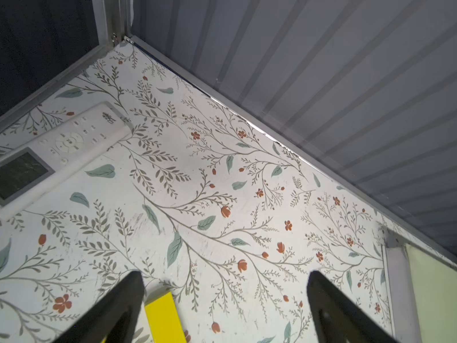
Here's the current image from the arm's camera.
[request] The yellow block at (162, 316): how do the jaws need to move on all three axes to get there? Reply in plain English.
[reply] It's 6.6 cm to the left, 13.3 cm down and 5.5 cm forward.
[request] The gripper must shift which way to line up with the white remote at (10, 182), left or right? Reply in plain English.
[reply] I'd say left.
[request] How far must you still advance to be level with the white remote? Reply in plain English.
[reply] That'd be 10.5 cm.
